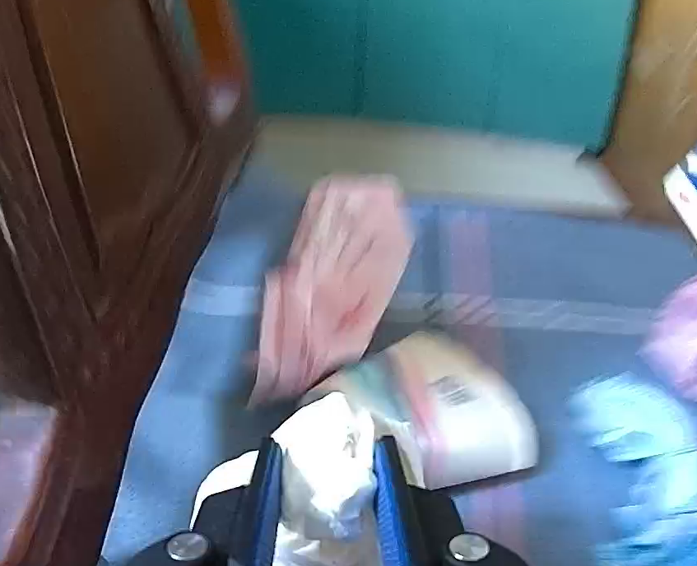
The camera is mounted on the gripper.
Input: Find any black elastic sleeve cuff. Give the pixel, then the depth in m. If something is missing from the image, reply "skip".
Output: skip
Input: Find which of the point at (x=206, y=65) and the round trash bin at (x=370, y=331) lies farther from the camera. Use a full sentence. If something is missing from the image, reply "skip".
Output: skip
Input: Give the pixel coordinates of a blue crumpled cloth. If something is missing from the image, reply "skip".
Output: (x=651, y=473)
